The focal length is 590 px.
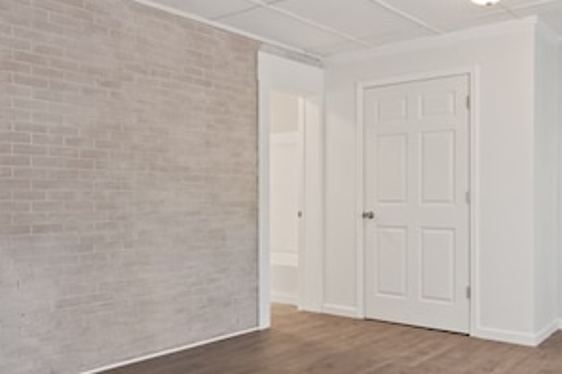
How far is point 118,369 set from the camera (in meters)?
3.86

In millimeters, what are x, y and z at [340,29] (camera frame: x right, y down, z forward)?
(474, -1280, 4821)

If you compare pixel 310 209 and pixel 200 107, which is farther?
pixel 310 209

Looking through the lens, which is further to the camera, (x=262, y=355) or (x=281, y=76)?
(x=281, y=76)

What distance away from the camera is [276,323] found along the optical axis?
536 centimetres

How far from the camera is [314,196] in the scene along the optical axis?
592cm

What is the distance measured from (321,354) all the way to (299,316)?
133cm

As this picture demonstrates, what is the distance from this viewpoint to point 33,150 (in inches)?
136

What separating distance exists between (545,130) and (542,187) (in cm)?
49

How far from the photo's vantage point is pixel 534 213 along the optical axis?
470 cm

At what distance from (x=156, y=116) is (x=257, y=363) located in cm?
189

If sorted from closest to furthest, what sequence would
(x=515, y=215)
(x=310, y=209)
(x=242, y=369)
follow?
(x=242, y=369), (x=515, y=215), (x=310, y=209)

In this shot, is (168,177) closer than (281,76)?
Yes

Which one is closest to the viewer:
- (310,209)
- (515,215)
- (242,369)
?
(242,369)

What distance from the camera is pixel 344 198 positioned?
572 cm

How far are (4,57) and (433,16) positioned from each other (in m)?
3.04

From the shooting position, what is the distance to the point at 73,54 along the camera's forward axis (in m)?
3.67

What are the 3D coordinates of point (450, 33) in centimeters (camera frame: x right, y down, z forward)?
(140, -128, 499)

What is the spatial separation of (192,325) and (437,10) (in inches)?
117

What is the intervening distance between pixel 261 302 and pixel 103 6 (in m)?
2.74

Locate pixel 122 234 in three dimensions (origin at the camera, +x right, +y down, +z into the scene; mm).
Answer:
(-1095, 326, 3982)

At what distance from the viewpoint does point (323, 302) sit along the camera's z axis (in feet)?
19.1

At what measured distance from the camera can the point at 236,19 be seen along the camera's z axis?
4.55 meters
